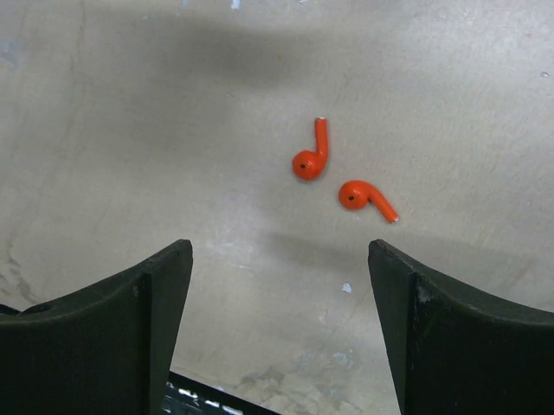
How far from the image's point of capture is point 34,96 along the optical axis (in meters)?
0.212

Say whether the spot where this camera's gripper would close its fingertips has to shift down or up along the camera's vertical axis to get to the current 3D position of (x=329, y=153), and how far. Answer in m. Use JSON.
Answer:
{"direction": "up", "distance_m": 0.047}

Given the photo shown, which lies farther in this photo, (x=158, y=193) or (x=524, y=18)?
(x=158, y=193)

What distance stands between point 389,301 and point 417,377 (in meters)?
0.030

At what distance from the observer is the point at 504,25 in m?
0.152

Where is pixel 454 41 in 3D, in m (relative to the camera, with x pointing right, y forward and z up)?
(0.081, 0.157, 0.080)

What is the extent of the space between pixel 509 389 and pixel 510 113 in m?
0.140

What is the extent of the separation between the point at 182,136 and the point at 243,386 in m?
0.161

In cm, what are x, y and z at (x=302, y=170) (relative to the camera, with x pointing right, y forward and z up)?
(1.0, 17.4, 2.1)

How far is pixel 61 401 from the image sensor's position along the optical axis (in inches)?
2.63

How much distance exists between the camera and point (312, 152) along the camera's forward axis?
0.180 metres

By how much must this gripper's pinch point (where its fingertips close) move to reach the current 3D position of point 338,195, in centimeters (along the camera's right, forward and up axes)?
(3.1, 3.3, 2.4)

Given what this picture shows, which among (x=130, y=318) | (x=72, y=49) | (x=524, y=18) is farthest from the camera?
(x=72, y=49)

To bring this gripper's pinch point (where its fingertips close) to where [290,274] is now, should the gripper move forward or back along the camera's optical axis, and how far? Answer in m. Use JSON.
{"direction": "forward", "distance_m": 0.047}

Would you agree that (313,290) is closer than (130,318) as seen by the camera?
No

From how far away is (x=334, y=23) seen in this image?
16.7 cm

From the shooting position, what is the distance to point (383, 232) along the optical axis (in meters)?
0.180

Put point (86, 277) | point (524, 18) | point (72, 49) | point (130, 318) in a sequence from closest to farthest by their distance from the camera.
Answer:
point (130, 318) → point (524, 18) → point (72, 49) → point (86, 277)

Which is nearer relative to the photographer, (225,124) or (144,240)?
(225,124)

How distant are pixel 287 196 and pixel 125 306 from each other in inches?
4.53

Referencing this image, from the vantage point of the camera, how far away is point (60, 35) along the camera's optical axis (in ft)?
0.658

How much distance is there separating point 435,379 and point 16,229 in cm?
27.3

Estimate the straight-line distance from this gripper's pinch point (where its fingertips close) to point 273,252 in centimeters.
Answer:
4.7

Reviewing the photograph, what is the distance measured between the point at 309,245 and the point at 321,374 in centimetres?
8.1

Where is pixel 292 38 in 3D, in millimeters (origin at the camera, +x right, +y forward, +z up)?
(5, 173, 89)

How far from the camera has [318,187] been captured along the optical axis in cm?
18.4

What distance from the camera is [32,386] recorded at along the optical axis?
0.059 metres
